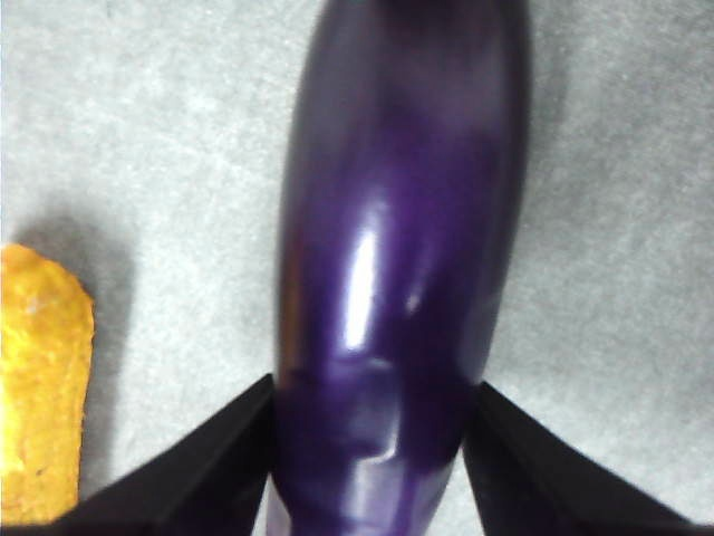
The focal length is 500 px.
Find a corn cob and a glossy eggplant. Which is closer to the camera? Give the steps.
Corn cob: at (39, 381), depth ≈ 12.3 cm
Glossy eggplant: at (402, 257), depth ≈ 7.6 cm
Compare the depths: 7.6 < 12.3
Closer to the camera: glossy eggplant
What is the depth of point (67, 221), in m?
0.140
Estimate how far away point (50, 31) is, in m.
0.130
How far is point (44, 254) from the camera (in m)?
0.144
